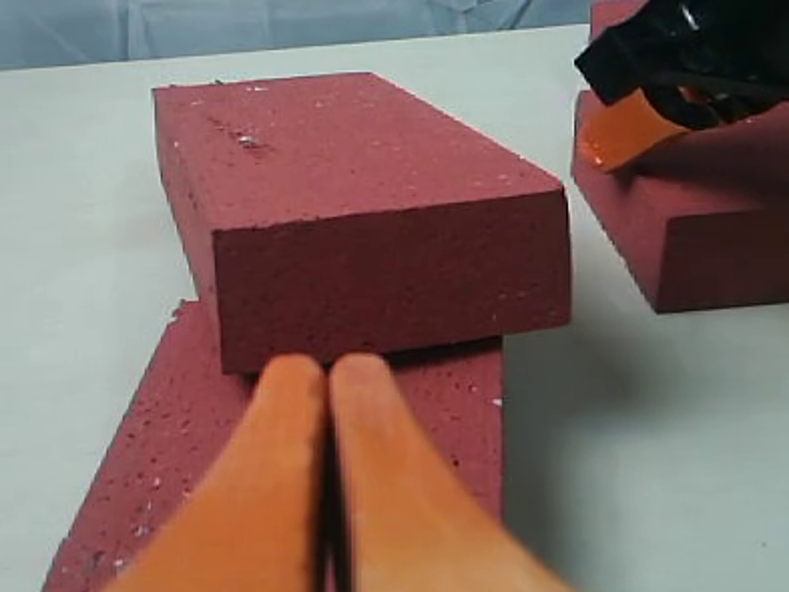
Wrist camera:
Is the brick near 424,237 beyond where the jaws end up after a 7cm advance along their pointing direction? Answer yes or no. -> Yes.
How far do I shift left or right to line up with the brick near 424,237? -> 3.0cm to the right.
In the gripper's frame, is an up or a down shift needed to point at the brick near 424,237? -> Down.
